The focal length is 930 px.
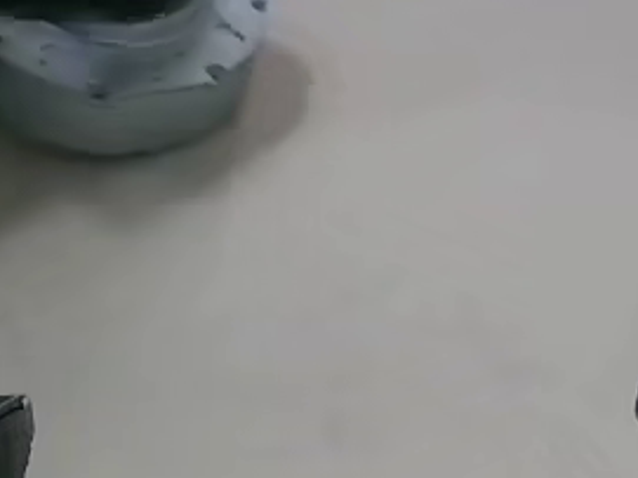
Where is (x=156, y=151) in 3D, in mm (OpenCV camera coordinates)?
(-52, -28, 295)

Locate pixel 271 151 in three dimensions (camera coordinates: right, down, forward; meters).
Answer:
(-0.015, -0.027, 0.297)

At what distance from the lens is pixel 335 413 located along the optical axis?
0.214 meters

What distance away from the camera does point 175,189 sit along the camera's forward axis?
0.281 meters

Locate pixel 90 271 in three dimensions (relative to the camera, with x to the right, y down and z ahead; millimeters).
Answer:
(-63, 9, 252)

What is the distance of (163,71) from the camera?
0.261 meters

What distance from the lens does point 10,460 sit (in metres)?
0.092

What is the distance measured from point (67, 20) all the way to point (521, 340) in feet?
0.484

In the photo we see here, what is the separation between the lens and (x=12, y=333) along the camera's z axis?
233mm

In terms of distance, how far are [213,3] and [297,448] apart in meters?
0.136

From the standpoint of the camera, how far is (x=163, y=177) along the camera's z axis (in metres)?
0.285

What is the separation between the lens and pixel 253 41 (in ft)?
0.894

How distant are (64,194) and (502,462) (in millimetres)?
151

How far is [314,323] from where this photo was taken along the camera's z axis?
23.7cm

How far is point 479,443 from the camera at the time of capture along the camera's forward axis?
0.684ft

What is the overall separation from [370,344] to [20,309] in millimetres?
93
